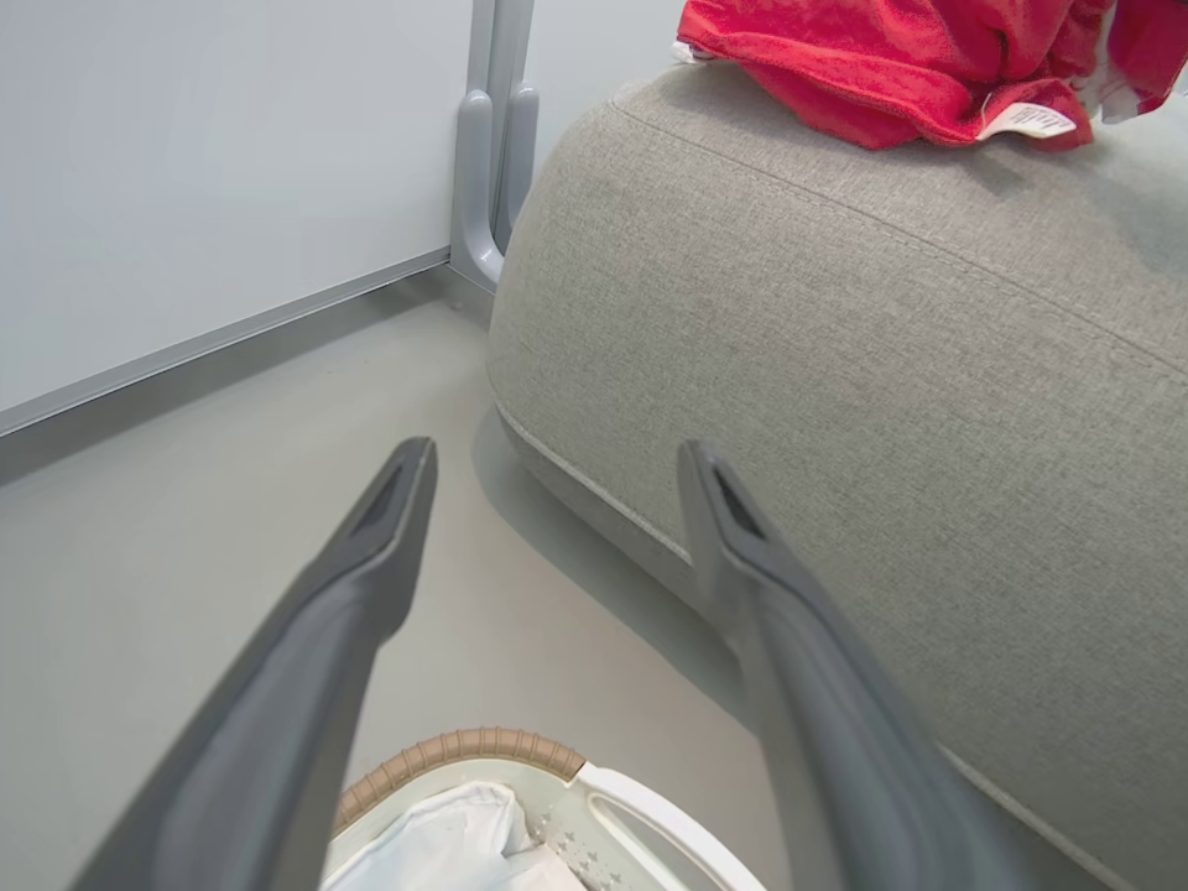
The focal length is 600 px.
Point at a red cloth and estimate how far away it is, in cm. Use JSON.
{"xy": [892, 72], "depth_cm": 26.0}
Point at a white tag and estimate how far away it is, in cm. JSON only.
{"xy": [1025, 119], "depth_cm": 24.9}
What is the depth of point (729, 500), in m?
0.09
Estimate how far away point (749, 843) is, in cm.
36.4
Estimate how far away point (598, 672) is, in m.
0.43
